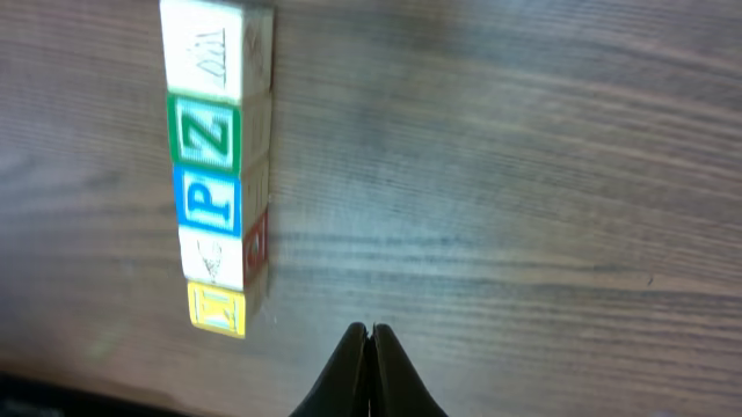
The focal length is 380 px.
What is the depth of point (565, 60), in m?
0.139
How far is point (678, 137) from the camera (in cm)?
14.5
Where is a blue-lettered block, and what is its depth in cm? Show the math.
Location: (206, 190)
Edge pixels: (175, 194), (240, 207)
Span in pixels = √((240 - 175)² + (207 - 194)²) = 66 px
Actual span ≈ 2.9 cm
Distance from the camera = focal length × actual span / span in pixels = 380 × 2.9 / 66 = 16.7 cm
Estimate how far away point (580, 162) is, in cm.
15.5
